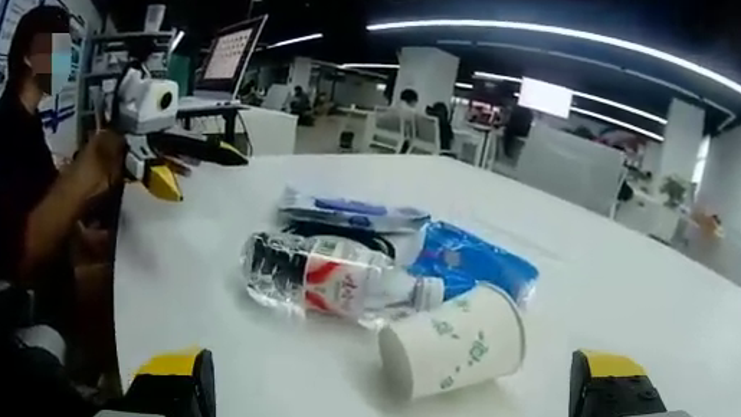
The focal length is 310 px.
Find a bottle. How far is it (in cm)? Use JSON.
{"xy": [331, 275], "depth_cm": 23.2}
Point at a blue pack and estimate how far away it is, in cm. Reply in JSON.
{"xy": [455, 256], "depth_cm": 29.9}
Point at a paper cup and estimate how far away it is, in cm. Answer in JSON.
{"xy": [465, 342], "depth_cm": 17.1}
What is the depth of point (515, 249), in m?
0.46
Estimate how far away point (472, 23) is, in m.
3.53
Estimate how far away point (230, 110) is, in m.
0.67
